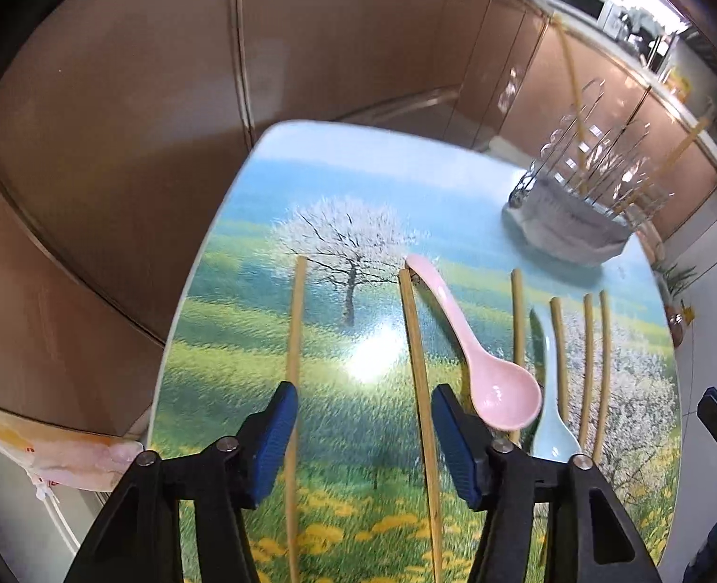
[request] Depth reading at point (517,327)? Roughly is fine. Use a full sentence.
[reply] From the viewpoint of this photo, point (517,327) is 21 centimetres away.
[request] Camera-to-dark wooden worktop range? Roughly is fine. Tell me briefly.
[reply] There isn't a dark wooden worktop in this view.
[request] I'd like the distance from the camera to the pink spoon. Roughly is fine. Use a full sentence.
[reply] Measured from the camera, the pink spoon is 18 centimetres away.
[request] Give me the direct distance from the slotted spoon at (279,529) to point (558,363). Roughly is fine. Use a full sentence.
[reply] I can't answer that: there isn't a slotted spoon in the photo.
